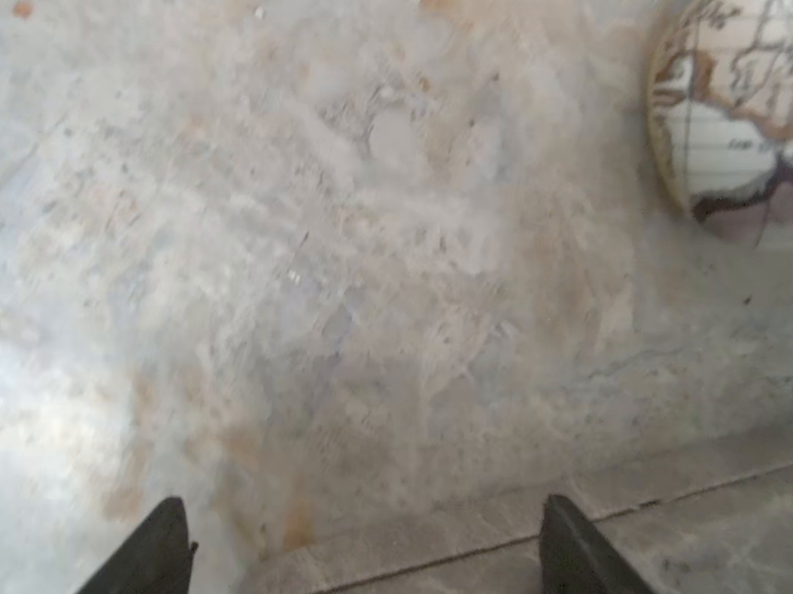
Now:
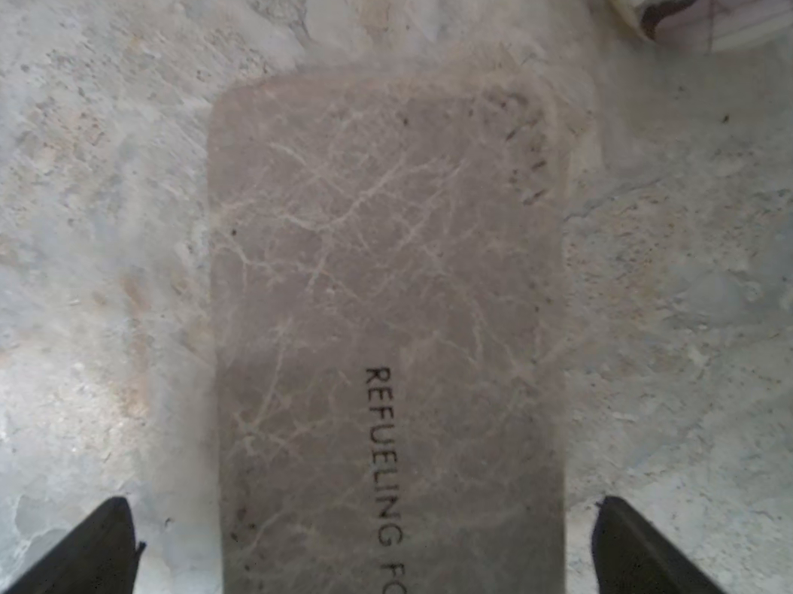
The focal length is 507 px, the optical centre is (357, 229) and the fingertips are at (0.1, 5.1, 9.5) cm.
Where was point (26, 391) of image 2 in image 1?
[0, 483]
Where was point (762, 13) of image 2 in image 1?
out of view
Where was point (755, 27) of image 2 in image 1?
out of view
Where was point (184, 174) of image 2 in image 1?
[219, 272]
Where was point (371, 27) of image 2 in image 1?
[433, 155]
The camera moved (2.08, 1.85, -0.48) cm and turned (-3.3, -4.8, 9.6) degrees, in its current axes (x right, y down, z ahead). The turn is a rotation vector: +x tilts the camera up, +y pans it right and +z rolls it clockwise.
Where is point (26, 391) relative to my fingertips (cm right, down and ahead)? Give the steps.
In image 1: (0, 483)
Lens distortion: small
Corrected for the turn = (0, 483) rotated by (3.3, 4.8, -9.6) degrees = (109, 484)
Parallax in y = 484 - 391 = 93 px
Pixels from centre = 484 - 229 = 255 px
Depth = (focal length * move down - pixels from centre * move ahead) / parallax = (507 * 1.85 - 255 * (-0.48)) / 93 = (937.95 - (-122.4)) / 93 = 1060.35 / 93 = 11.4 cm
Right of the camera: about -7.4 cm
Down from the camera: about 3.4 cm
From the fingertips = (right, down, depth) - fingertips = (-7.4, 3.4, 11.4) - (0.1, 5.1, 9.5) = (-7.5, -1.7, 1.9) cm
Between the fingers? no
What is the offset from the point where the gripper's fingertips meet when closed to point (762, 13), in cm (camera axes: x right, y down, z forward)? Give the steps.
In image 1: out of view, so can't triangulate
Depth by eye: about 10.4 cm
Right of the camera: about 8.3 cm
Down from the camera: about -4.2 cm
From the fingertips = (right, down, depth) - fingertips = (8.3, -4.2, 10.4) - (0.1, 5.1, 9.5) = (8.2, -9.3, 0.9) cm
Between the fingers? no
